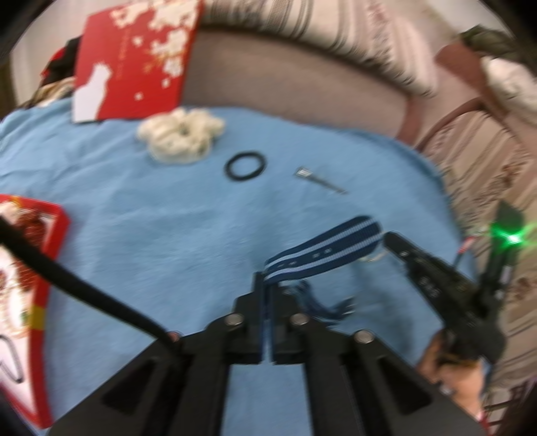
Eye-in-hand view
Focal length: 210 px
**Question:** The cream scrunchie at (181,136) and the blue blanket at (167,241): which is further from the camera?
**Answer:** cream scrunchie

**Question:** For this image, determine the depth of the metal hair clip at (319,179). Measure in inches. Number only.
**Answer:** 11.3

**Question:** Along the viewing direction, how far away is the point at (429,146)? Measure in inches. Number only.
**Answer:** 17.5

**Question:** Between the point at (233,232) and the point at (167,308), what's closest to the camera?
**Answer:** point at (167,308)

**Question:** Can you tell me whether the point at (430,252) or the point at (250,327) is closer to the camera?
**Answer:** point at (250,327)

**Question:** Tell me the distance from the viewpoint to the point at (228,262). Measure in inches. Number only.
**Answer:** 7.5

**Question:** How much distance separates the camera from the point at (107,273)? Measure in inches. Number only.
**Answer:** 5.8

